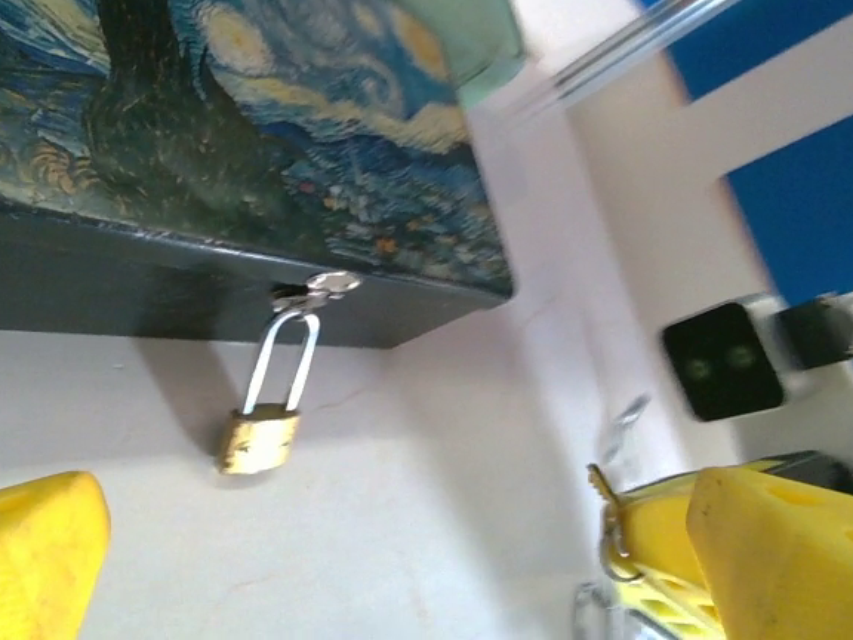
Input: Report the distance the padlock lies ahead of the fingertips along the gripper's heading. Say it as you would aloud.
Output: Twelve centimetres
